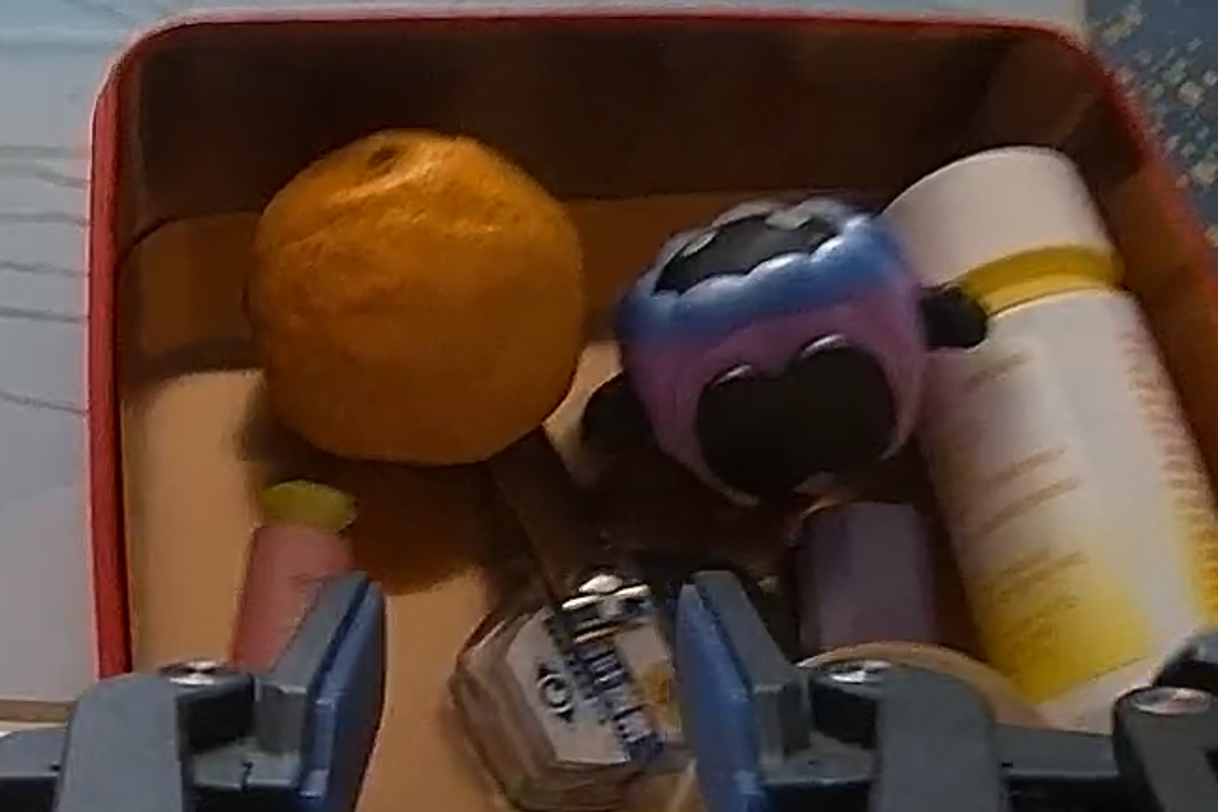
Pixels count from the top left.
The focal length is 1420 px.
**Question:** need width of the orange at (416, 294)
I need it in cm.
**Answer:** 5.1

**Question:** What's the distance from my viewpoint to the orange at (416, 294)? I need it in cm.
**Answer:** 20.5

